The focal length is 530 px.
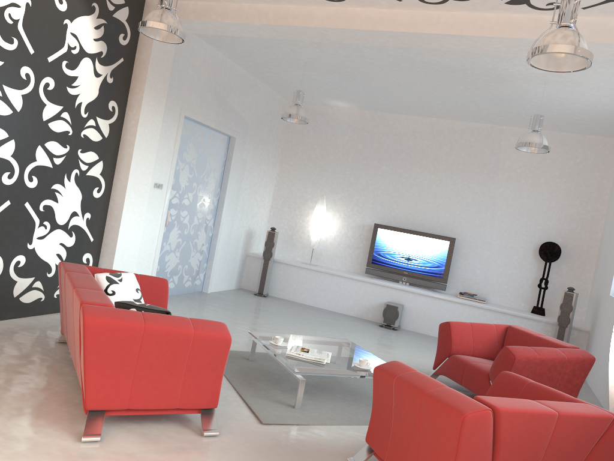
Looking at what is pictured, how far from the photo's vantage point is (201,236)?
806 centimetres

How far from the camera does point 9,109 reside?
4.60m

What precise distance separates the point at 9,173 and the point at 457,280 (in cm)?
667

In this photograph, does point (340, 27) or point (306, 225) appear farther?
point (306, 225)

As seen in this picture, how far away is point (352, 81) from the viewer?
7655mm

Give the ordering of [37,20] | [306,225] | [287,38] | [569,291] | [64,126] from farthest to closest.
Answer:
[306,225], [569,291], [287,38], [64,126], [37,20]

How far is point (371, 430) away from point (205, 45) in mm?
5594

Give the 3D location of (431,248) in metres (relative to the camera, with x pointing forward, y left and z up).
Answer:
(8.71, -2.04, -0.29)

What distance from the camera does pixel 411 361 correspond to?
6.37 meters

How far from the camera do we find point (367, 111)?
9.41 m

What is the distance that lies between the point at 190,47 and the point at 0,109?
2862 millimetres

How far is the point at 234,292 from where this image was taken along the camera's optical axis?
8858 millimetres

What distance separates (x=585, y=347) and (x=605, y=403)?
6.11 ft

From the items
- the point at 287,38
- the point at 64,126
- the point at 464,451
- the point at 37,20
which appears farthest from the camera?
the point at 287,38

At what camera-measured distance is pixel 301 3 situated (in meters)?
5.20

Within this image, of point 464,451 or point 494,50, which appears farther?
point 494,50

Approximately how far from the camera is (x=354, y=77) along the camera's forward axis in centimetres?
746

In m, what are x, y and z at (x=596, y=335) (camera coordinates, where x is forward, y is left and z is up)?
(7.03, -3.82, -1.38)

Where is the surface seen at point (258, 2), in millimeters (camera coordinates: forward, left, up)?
(5378, 494, 2302)

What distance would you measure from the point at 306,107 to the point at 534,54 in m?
6.80

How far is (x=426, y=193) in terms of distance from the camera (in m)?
9.00

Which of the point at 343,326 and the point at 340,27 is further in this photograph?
the point at 343,326

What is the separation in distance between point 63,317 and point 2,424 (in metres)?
1.30
